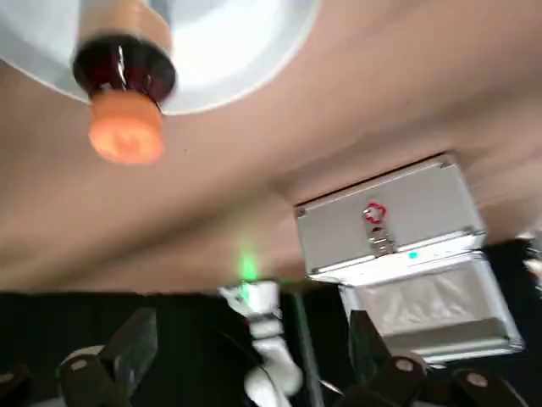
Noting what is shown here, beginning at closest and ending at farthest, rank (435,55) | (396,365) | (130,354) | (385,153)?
(396,365) < (130,354) < (435,55) < (385,153)

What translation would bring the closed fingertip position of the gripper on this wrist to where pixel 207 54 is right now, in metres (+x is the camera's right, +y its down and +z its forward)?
(-0.036, -0.155, 0.067)

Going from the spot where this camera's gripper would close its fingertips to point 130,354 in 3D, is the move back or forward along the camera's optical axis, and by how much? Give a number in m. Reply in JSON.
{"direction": "back", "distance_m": 0.040}

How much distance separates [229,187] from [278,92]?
0.182m

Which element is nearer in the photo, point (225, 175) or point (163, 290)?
point (225, 175)

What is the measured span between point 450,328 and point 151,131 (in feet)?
1.994

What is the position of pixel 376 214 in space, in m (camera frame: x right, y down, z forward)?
(0.148, 0.010, 0.467)

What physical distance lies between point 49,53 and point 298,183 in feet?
1.050

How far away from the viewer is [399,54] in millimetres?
263

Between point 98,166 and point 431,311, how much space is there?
0.569m

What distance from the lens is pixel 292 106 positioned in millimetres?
301

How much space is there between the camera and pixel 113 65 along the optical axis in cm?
13.3

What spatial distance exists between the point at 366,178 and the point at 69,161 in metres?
0.378

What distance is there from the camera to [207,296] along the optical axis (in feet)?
3.950

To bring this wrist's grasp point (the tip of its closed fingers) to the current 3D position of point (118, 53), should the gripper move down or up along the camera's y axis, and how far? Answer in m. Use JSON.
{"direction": "up", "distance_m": 0.114}

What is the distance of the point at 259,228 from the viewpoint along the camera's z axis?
2.037 feet

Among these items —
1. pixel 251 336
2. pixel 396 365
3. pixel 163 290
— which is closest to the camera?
pixel 396 365

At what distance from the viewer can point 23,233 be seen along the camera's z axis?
457 mm

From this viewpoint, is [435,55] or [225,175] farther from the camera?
[225,175]

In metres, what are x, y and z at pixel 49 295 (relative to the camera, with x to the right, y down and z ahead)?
(-0.551, 0.215, 0.804)

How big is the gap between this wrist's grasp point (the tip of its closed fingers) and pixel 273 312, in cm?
109.6

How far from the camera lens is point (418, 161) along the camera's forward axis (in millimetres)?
463

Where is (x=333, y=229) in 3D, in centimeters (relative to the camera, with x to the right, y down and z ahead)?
(9.2, 3.2, 49.8)

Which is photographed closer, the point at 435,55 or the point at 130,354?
the point at 130,354

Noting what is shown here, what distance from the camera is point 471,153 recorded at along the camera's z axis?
47.1 centimetres

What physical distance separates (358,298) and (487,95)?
428 mm

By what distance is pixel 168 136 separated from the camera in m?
0.309
